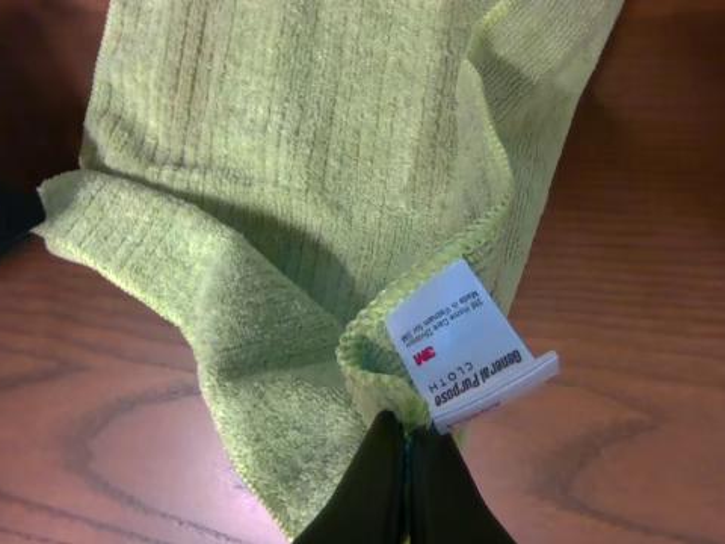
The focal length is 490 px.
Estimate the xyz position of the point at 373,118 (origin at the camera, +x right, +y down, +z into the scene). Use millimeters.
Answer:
(6, -71, 226)

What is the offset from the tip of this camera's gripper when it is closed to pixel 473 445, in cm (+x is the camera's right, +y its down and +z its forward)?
(4.3, 4.6, 12.8)

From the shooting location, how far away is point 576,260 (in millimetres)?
216

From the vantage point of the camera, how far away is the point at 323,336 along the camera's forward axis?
0.21 meters

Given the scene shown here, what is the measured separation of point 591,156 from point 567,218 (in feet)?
0.10

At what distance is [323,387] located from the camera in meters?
0.18

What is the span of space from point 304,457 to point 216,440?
0.10 meters

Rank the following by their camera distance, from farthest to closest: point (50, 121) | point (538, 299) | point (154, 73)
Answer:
point (50, 121), point (154, 73), point (538, 299)

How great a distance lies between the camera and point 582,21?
7.88 inches

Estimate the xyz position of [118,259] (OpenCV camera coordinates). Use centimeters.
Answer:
(-11.0, -0.6, 23.3)

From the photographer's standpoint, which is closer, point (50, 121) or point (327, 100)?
point (327, 100)

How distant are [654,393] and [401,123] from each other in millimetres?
167

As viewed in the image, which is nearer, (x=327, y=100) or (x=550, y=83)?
(x=550, y=83)

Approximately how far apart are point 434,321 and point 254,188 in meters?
0.16

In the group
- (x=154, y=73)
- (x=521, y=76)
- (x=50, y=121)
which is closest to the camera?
(x=521, y=76)

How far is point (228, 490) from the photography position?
0.803 ft

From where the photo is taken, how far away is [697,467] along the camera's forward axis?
204 millimetres

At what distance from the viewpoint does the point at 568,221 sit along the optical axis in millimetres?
216

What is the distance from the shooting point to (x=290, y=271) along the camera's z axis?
9.09 inches

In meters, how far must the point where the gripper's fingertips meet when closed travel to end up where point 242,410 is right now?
0.10

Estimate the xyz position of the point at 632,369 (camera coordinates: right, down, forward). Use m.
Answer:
(0.121, 0.044, 0.210)

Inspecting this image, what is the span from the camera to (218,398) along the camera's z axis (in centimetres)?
19.0

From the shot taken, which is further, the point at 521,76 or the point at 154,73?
the point at 154,73

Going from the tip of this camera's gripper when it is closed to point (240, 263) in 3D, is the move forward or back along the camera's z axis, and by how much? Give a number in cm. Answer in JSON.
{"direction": "forward", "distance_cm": 12.2}

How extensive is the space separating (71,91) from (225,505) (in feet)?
0.74

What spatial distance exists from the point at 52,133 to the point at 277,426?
203 millimetres

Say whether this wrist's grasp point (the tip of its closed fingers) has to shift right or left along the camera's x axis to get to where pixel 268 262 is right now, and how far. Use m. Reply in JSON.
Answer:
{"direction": "left", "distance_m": 0.050}
